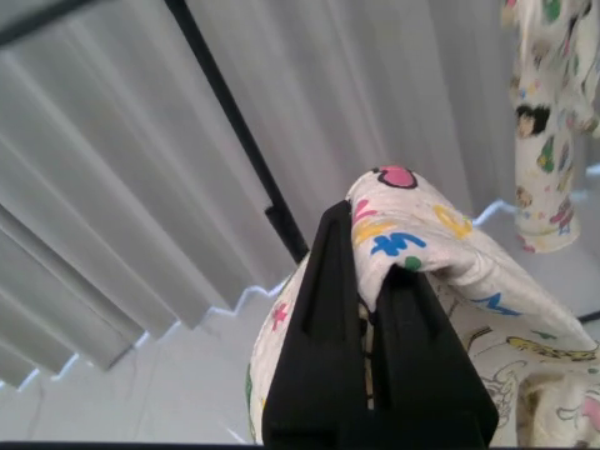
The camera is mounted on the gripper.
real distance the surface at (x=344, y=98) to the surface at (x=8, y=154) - 1.018 meters
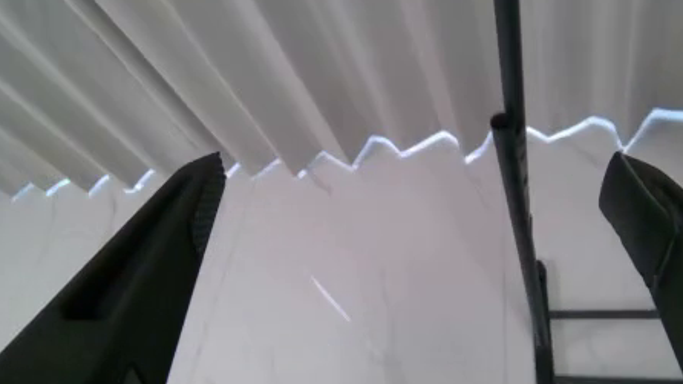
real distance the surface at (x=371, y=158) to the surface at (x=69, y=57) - 0.889 meters
